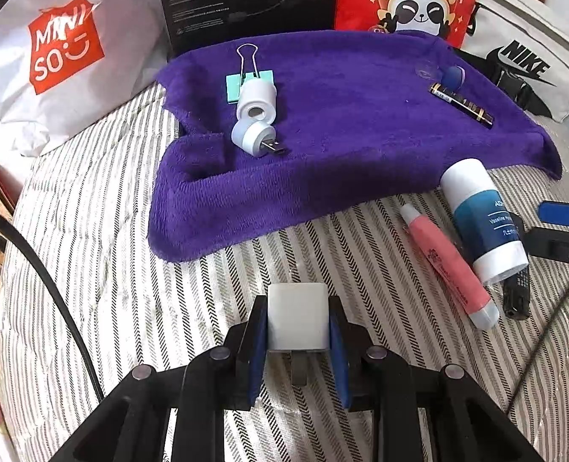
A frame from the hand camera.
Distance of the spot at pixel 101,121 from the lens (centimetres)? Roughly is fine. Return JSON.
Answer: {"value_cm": 23}
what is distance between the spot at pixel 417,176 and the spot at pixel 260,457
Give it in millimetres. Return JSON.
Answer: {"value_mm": 181}
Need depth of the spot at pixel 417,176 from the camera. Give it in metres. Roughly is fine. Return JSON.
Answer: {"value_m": 0.14}
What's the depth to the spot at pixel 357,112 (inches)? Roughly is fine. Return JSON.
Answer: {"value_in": 8}
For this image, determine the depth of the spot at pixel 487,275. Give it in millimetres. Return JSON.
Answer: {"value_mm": 109}
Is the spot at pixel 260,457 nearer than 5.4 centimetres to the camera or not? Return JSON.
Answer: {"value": false}
